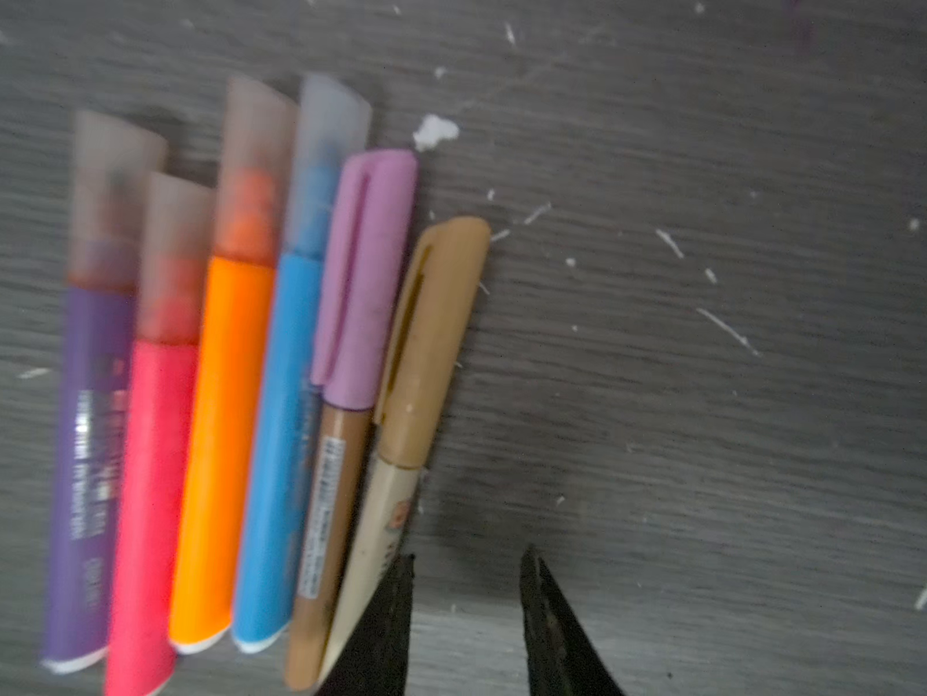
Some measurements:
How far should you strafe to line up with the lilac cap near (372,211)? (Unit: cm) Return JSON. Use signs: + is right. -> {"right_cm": -2.1}
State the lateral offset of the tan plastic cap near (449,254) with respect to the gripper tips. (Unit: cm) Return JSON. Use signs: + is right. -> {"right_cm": -0.4}
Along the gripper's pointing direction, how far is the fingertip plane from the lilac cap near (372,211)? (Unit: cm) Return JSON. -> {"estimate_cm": 2.9}
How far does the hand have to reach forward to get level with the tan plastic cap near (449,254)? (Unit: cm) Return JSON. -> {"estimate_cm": 2.8}
